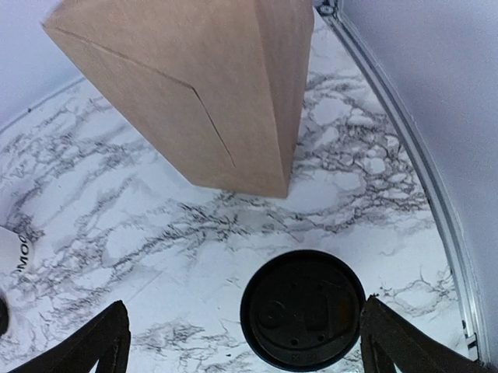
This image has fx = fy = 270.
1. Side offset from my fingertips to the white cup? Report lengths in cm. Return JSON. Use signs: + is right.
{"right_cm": -35.8}
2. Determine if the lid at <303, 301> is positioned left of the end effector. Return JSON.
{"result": false}
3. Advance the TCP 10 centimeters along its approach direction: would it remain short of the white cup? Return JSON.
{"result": true}
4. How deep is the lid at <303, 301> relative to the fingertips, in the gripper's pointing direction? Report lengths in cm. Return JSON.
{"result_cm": 5.0}
